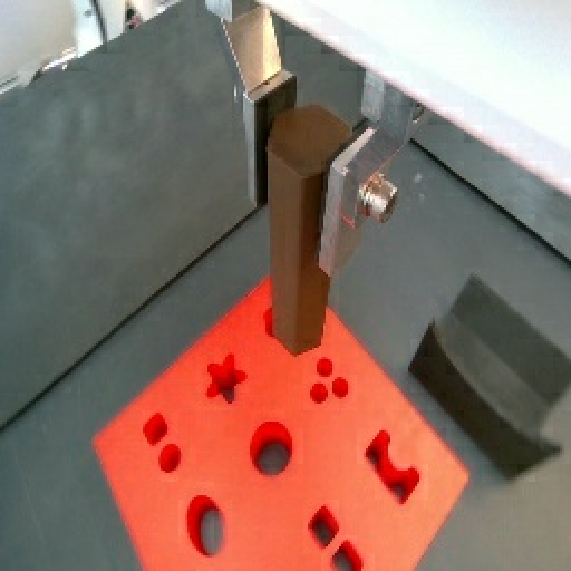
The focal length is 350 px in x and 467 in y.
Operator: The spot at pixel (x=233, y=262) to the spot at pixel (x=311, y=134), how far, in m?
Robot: 0.320
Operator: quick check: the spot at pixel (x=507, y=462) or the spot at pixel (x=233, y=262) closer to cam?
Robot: spot at pixel (x=507, y=462)
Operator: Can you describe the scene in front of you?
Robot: A brown, flat-sided peg is held upright between metal gripper fingers above a bright red board with holes of various shapes. The board lies on a dark grey surface with grey walls around it, and a dark block with a curved face sits off to the right.
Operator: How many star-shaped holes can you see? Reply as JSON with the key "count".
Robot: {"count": 1}
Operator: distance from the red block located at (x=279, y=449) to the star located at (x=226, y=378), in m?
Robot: 0.074
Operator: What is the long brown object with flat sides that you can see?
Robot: A brown prism-shaped peg
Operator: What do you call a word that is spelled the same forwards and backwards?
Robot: A palindrome
